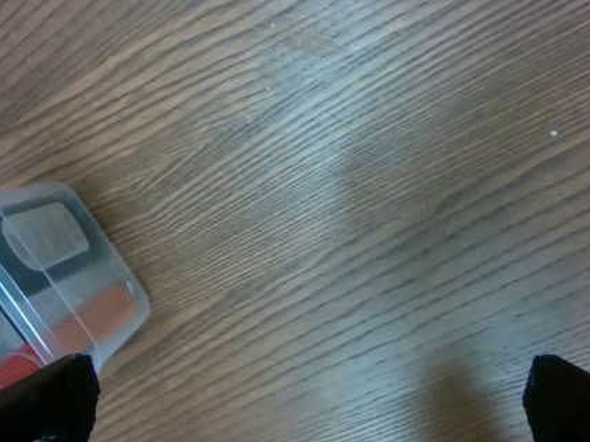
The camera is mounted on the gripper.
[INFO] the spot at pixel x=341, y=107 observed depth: 10.1 inches
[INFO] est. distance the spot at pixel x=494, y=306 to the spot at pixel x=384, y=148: 4.6 inches
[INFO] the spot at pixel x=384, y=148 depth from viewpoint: 10.2 inches
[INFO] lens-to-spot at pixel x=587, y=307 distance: 10.1 inches
